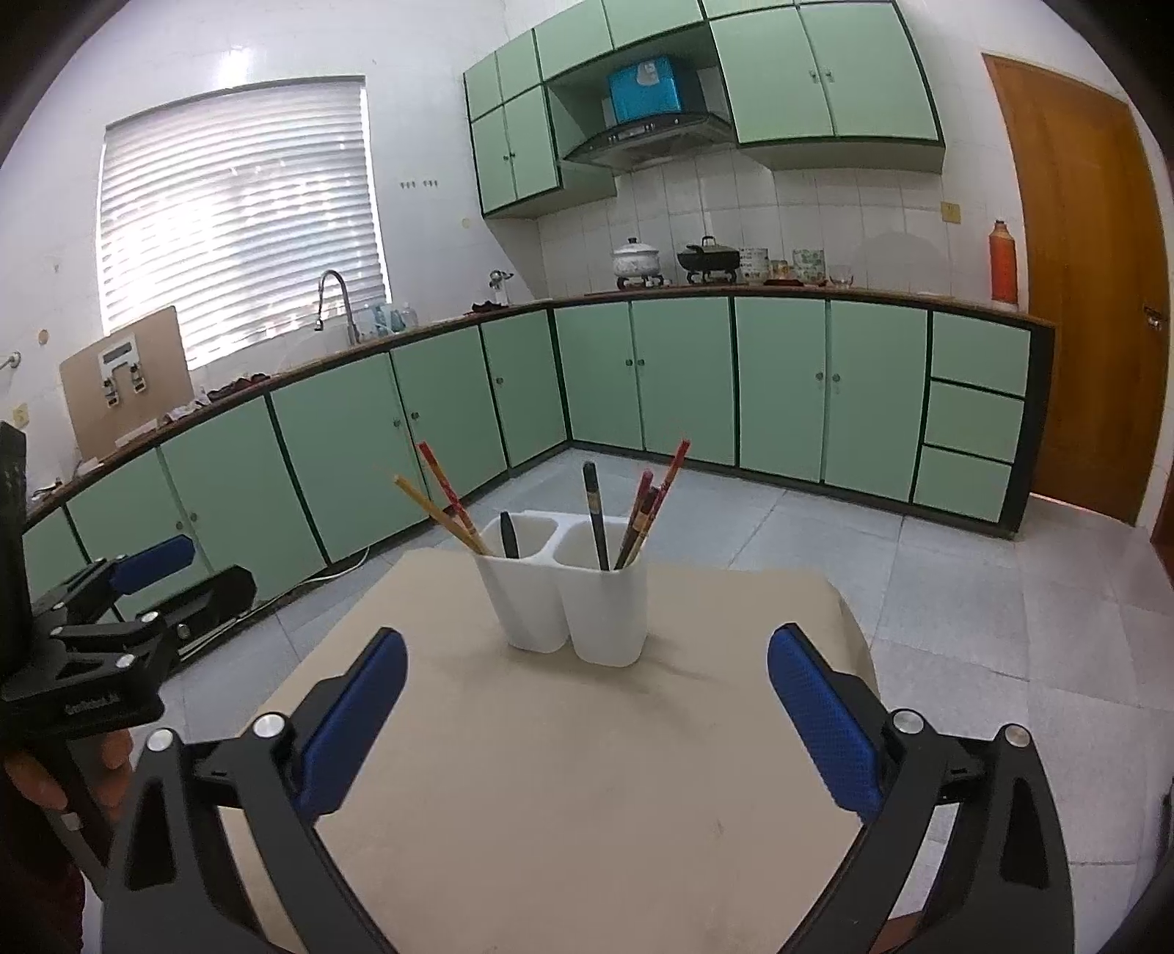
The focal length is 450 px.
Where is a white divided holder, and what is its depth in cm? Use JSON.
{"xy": [605, 607], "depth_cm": 36.6}
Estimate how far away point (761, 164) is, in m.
1.564
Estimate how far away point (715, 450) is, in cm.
185.5
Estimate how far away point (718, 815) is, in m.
0.252
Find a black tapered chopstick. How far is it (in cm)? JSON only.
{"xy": [507, 525], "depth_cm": 43.4}
